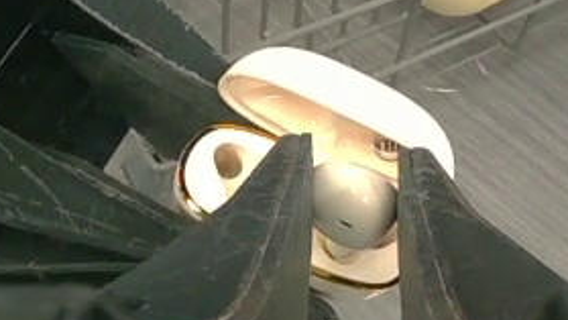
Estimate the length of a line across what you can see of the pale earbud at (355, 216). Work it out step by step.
True size ≈ 1.7 cm
Edges: (355, 166), (355, 249)
Size in the image = 249 − 166 = 83 px
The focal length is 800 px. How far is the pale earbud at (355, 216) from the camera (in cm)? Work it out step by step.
Distance = focal length × true size ÷ size in the image = 800 × 1.7 ÷ 83 = 16.4 cm
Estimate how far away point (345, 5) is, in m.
0.59
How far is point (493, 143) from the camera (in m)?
0.56
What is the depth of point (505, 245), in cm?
9.4
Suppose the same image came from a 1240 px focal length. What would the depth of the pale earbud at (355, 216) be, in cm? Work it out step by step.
Distance = focal length × true size ÷ size in the image = 1240 × 1.7 ÷ 83 = 25.4 cm
